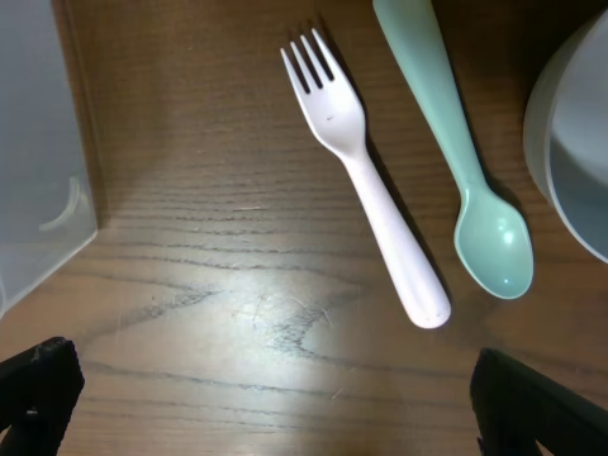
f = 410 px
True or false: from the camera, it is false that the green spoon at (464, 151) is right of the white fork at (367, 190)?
false
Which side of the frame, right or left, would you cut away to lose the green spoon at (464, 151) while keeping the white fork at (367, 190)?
right
